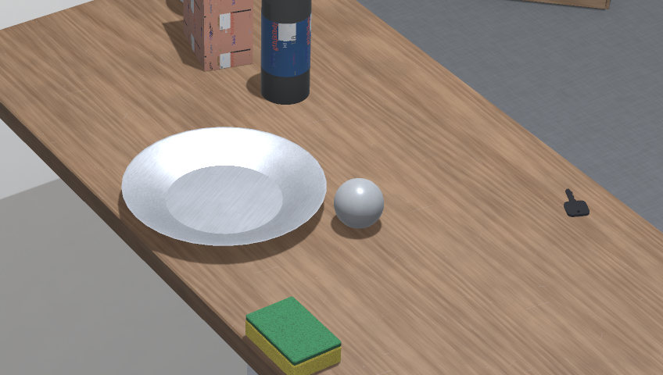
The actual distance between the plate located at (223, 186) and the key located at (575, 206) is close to 40 centimeters.
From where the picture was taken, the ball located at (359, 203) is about 257 centimeters away.
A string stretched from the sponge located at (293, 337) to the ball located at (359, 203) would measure 23 centimeters.
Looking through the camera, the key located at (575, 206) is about 265 centimeters away.
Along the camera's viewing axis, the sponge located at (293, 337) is 241 centimeters out.
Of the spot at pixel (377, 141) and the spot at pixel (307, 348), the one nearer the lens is the spot at pixel (307, 348).
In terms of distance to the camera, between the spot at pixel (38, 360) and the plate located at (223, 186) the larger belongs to the spot at pixel (38, 360).
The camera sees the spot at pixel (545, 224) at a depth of 263 centimeters.
